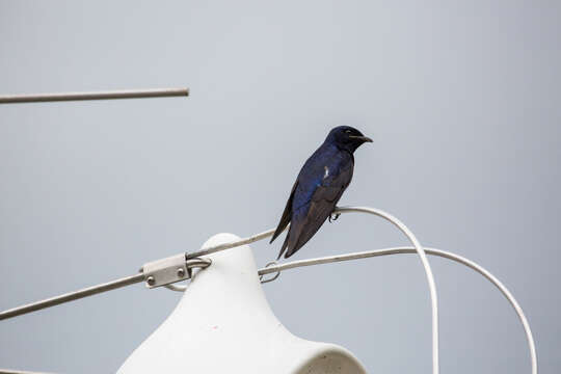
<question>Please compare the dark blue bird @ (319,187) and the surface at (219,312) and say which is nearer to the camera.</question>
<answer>the surface at (219,312)</answer>
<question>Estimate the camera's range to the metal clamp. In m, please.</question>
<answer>approximately 1.18 m</answer>
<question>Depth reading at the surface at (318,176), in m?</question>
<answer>approximately 1.39 m</answer>
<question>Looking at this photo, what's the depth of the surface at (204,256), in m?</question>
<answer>approximately 1.18 m</answer>
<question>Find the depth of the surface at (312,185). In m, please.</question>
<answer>approximately 1.37 m</answer>
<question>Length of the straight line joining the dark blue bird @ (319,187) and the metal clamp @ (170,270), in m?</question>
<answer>approximately 0.27 m</answer>
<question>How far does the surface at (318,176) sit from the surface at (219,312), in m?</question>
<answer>approximately 0.34 m</answer>
